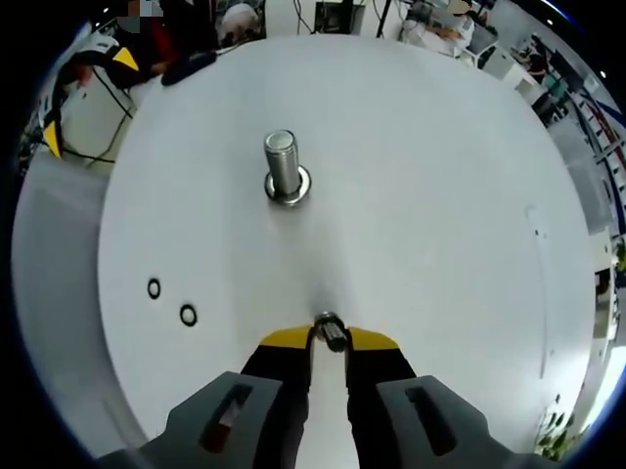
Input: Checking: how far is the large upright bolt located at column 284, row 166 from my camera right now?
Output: 11.5 cm.
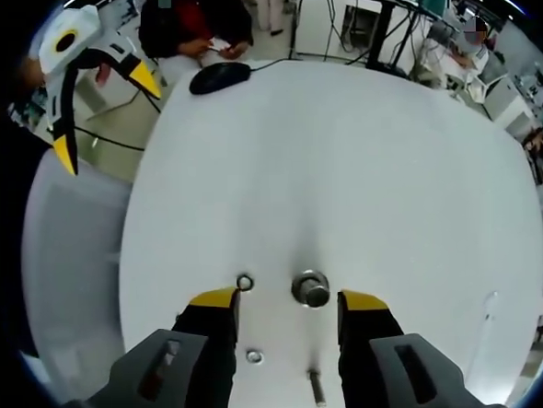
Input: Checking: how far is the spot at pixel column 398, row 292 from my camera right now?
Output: 17.1 cm.
